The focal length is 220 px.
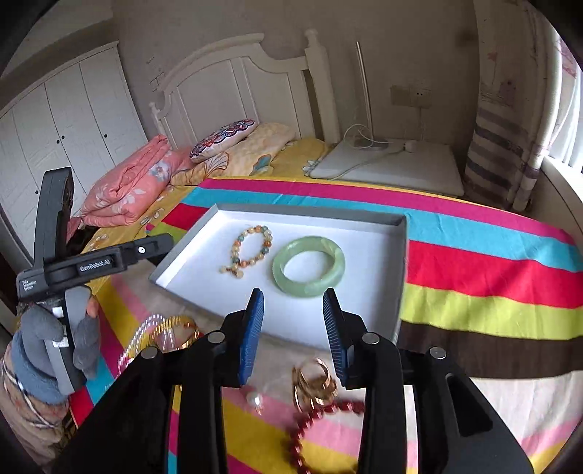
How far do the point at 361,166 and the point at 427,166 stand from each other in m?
0.242

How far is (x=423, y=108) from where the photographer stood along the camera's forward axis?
2.355ft

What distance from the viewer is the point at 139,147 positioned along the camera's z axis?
1754 millimetres

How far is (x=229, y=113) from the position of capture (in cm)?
116.0

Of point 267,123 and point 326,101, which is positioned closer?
point 326,101

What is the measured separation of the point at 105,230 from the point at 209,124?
94.4 centimetres

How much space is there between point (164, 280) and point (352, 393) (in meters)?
0.271

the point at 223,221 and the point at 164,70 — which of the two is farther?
the point at 164,70

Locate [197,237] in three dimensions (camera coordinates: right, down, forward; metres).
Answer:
(-0.148, -0.005, 0.326)

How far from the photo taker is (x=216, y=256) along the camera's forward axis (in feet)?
0.992

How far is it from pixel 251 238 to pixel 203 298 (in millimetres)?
109

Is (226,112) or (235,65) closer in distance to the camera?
(235,65)

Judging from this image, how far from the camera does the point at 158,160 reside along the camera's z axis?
103.4 cm

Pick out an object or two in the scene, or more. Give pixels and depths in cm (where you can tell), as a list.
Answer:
- red bead bracelet (313,430)
- single pearl earring (254,399): 14.8 cm

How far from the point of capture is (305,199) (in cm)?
36.3

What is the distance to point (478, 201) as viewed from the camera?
0.534m

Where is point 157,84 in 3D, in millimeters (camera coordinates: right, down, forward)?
(-1116, -1278, 1254)

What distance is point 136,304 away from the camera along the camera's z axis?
26.8 centimetres
